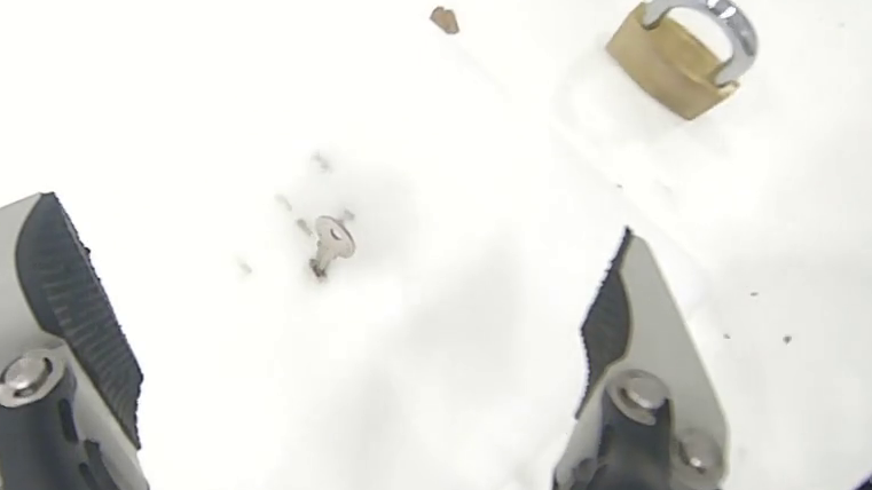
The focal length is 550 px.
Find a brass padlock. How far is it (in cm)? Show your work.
Pixel: (664, 60)
Opposite edges: (646, 4), (733, 91)
Apparent size = √((733 - 646)² + (91 - 4)²) = 123 px
Physical size ≈ 4.3 cm
Distance = focal length · physical size / apparent size = 550 · 4.3 / 123 = 19.2 cm
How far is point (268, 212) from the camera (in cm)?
23.9
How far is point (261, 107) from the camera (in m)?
0.244
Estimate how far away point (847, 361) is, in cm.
19.8
